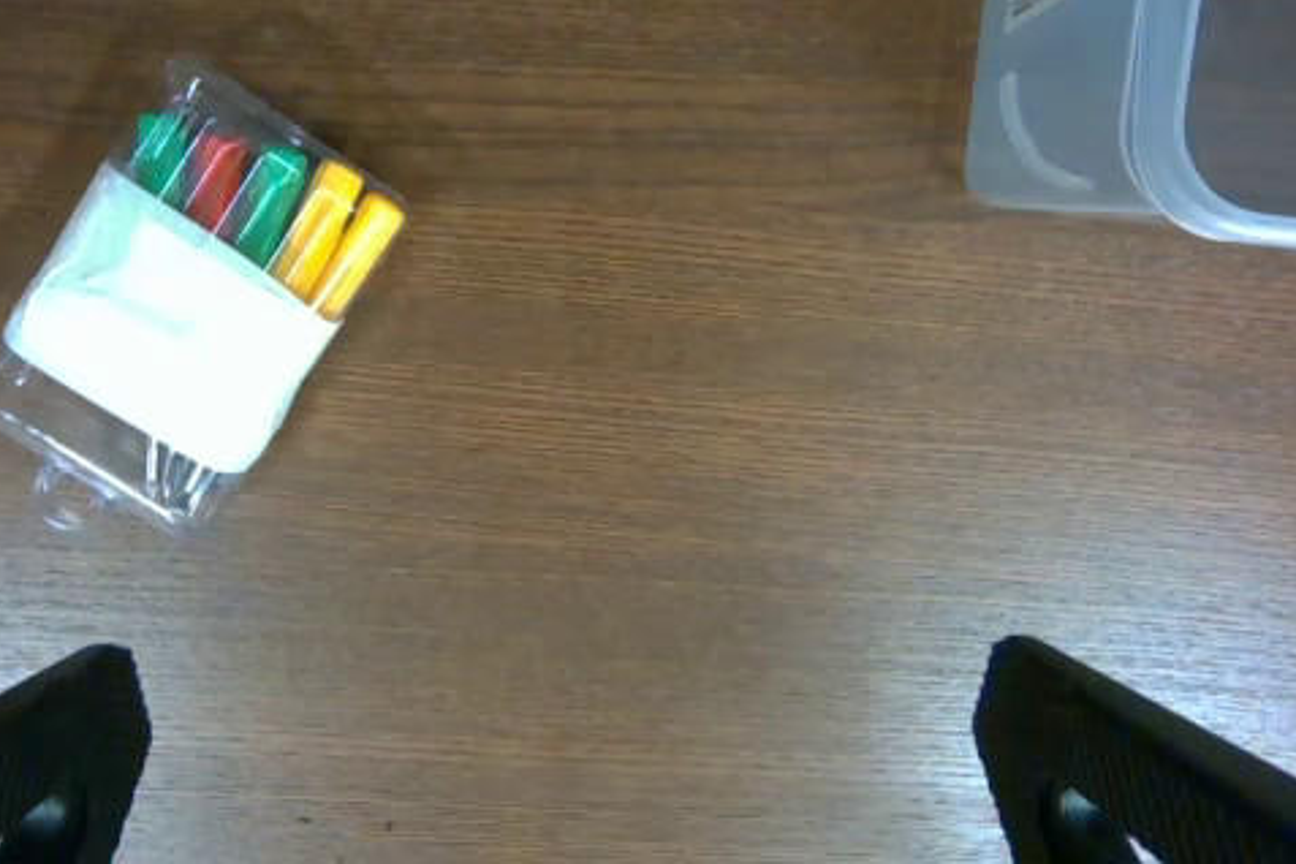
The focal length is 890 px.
Question: Does the width of the container at (229, 229) exceed 3 centimeters? Answer yes or no.
Answer: yes

